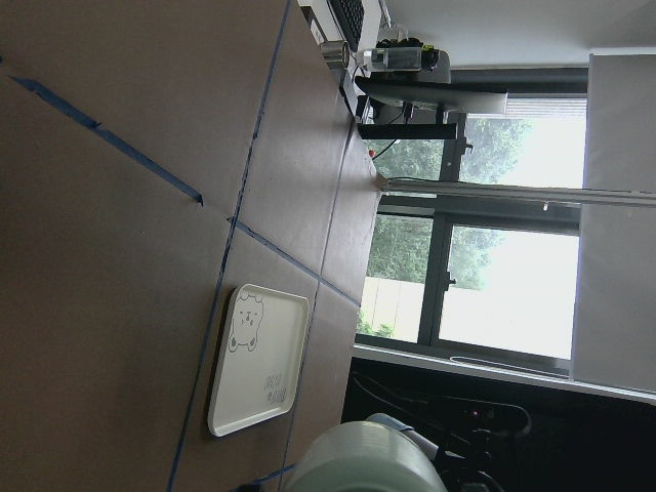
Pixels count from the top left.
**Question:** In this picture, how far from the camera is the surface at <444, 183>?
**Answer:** 142.8 centimetres.

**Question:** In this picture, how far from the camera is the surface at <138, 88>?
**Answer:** 47.8 centimetres.

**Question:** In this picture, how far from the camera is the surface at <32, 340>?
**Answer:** 39.3 centimetres.

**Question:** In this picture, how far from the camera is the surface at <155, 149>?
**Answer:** 51.0 centimetres.

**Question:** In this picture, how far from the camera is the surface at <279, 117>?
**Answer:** 78.4 centimetres.

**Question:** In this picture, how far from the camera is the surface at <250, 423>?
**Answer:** 77.9 centimetres.

